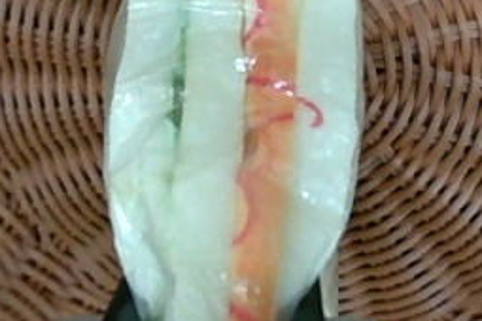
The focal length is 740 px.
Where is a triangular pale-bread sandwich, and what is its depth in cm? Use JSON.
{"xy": [235, 136], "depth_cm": 14.0}
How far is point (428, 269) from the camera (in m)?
0.242
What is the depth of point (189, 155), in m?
0.139
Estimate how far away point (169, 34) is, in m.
0.146
